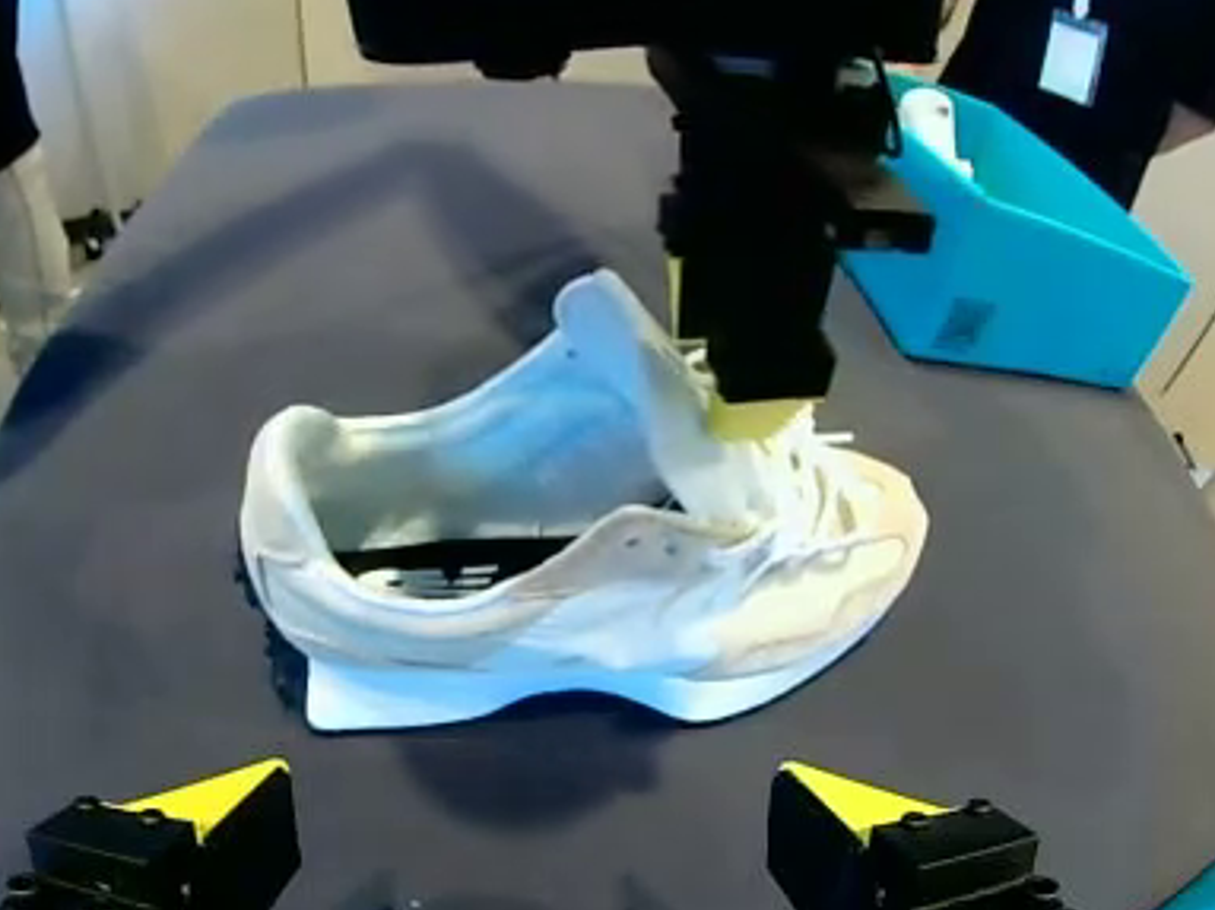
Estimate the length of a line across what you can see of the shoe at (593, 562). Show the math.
Actual span ≈ 14.1 cm
Edge pixels: (508, 370), (658, 709)
Apparent span = √((658 - 508)² + (709 - 370)²) = 371 px
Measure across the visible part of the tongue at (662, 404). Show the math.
Actual span ≈ 10.0 cm
Edge pixels: (571, 282), (753, 525)
Apparent span = √((753 - 571)² + (525 - 282)²) = 304 px
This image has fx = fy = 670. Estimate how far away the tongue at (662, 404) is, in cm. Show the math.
Depth = focal length · actual span / apparent span = 670 · 10.0 / 304 = 22.0 cm
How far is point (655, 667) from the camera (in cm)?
23.3
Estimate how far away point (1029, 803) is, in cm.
23.8
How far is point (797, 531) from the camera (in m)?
0.225
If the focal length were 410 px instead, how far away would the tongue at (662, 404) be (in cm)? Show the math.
Depth = focal length · actual span / apparent span = 410 · 10.0 / 304 = 13.5 cm
